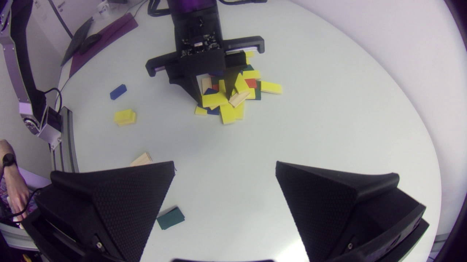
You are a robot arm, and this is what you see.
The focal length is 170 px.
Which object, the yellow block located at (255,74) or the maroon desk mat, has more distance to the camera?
the maroon desk mat
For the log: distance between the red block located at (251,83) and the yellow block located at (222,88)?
6 centimeters
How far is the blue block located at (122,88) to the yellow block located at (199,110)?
21 centimeters
